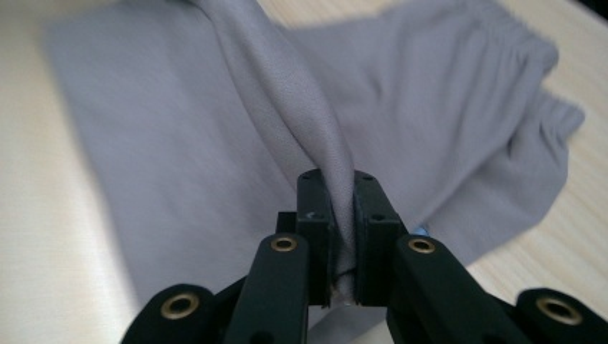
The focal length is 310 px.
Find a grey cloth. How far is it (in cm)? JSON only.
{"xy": [222, 101], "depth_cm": 19.9}
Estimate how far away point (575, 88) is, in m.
0.250
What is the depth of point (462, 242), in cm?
16.9
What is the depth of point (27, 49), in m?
0.219
